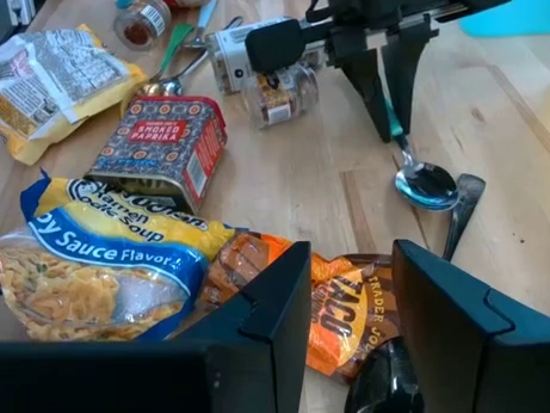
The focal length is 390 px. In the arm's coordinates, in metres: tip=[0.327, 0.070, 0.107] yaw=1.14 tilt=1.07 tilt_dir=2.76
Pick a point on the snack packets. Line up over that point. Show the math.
Snack packets: at (339, 320)
Going straight down, the gripper lands at: (363, 375)
Offset right in the image ≈ -0.012 m
Offset up in the image ≈ 0.029 m
Image right, in the arm's axes = (cos(yaw), sin(yaw)) = (cos(1.14), sin(1.14)) = (0.418, 0.909)
Image up, in the arm's axes = (-sin(yaw), cos(yaw)) = (-0.909, 0.418)
Move = offset right × image right + offset up × image up = -0.012 × (0.418, 0.909) + 0.029 × (-0.909, 0.418) = (-0.031, 0.001) m
New position = tip + move = (0.327, 0.070) + (-0.031, 0.001) = (0.296, 0.071) m
Length of the move = √((-0.031)² + 0.001²) = 0.031 m
Lined up to begin with (within 0.02 m)? 0.031 ≥ 0.02, so no
